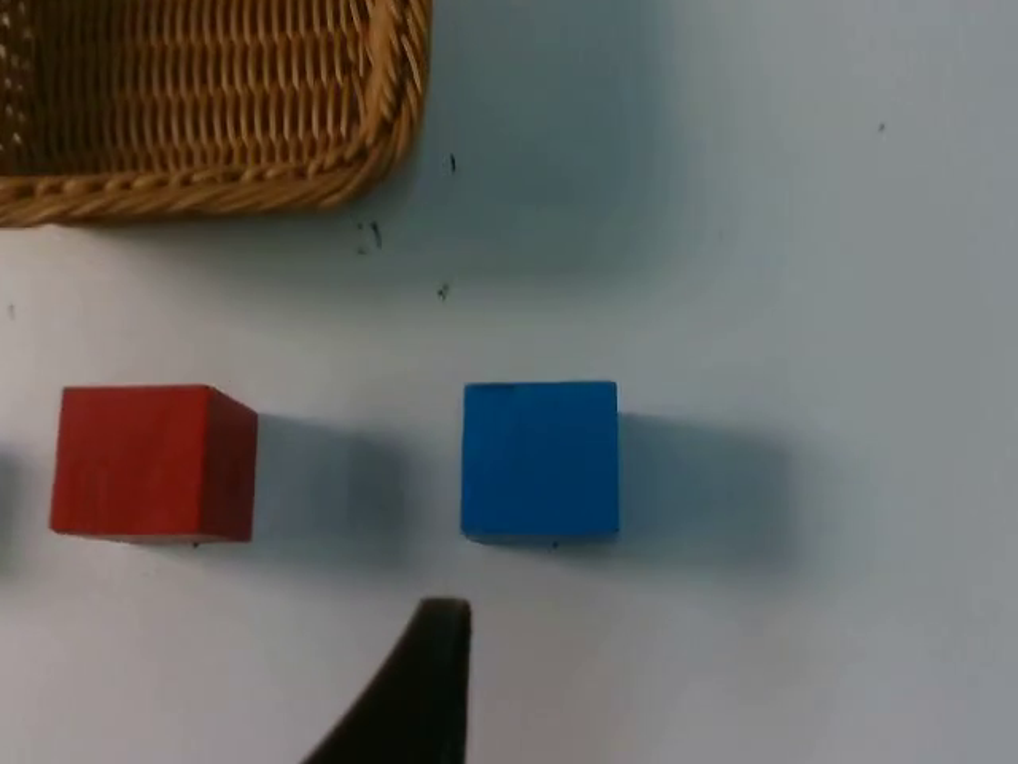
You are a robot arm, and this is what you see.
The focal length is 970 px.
the red cube seen at (153,462) width, estimated (inches): 2.6
